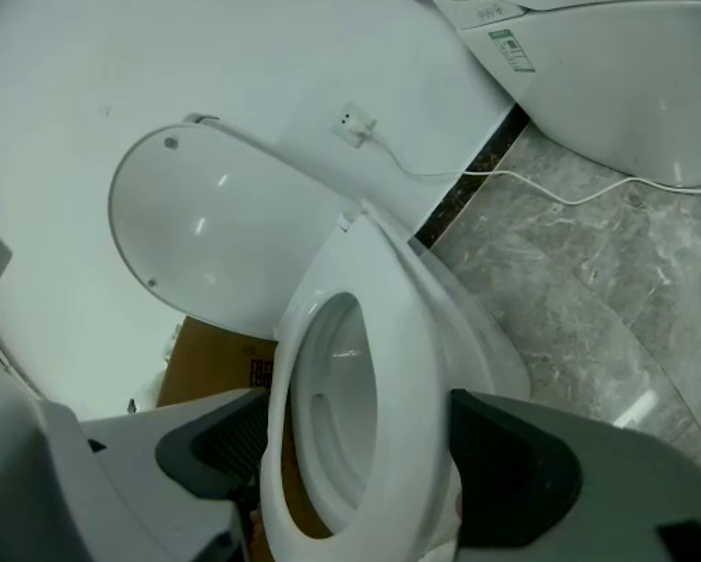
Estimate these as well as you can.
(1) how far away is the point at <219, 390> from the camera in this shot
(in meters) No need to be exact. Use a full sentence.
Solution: The camera sees the point at <219, 390> at a depth of 0.39 m.
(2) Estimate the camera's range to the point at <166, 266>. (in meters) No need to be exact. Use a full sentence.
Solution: The point at <166, 266> has a depth from the camera of 0.32 m.
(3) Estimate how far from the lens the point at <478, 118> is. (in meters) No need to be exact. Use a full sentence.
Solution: The estimated depth of the point at <478, 118> from the camera is 0.45 m.
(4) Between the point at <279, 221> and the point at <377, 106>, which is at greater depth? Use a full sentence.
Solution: Between the point at <279, 221> and the point at <377, 106>, the one lying at greater depth is the point at <377, 106>.
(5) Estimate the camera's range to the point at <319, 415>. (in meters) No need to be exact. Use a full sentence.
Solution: The distance from the camera to the point at <319, 415> comes out to 0.34 m.
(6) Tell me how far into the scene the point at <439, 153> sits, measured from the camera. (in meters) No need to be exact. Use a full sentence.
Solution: Seen from the camera, the point at <439, 153> lies at a depth of 0.50 m.
